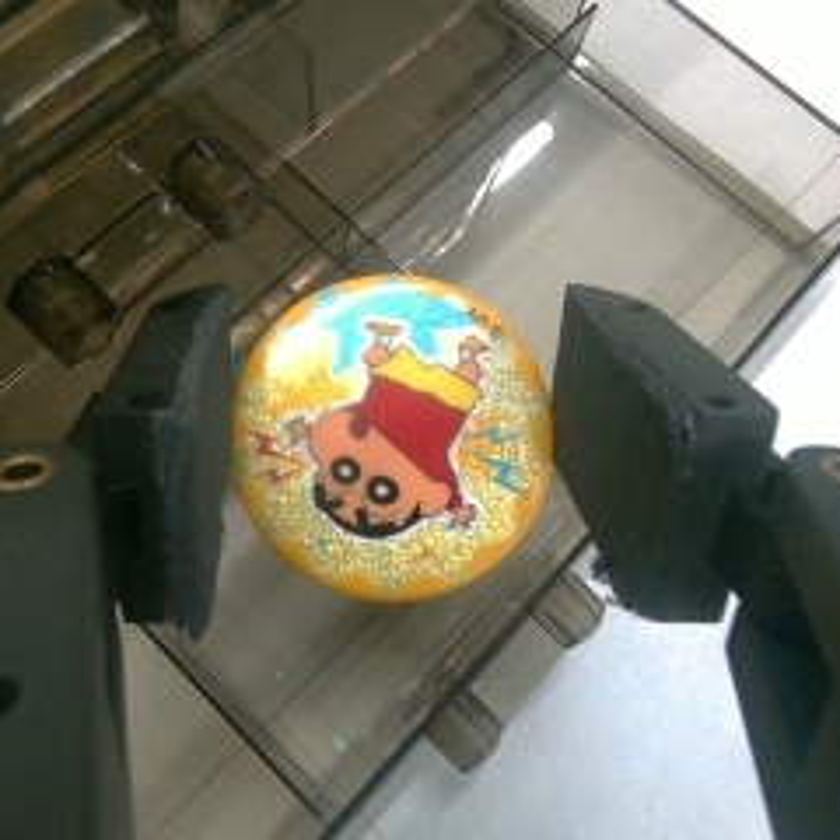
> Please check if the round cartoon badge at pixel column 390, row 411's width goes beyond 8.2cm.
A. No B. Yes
A
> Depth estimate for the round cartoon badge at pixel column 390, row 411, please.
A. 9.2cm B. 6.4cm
A
